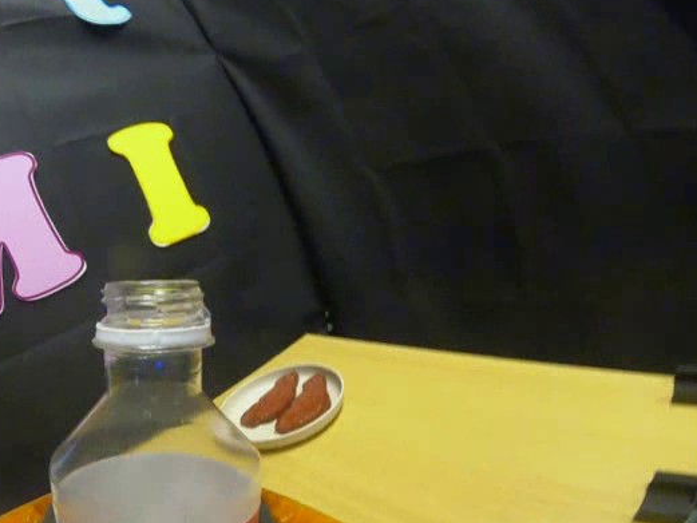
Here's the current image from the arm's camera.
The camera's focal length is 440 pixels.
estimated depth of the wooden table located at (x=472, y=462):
45.3 cm
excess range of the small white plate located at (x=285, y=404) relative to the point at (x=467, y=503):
23.7 cm
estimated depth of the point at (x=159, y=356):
9.8 cm
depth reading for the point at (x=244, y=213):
102.1 cm
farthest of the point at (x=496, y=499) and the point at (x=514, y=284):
the point at (x=514, y=284)
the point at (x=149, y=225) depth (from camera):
79.4 cm
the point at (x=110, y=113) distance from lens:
77.5 cm
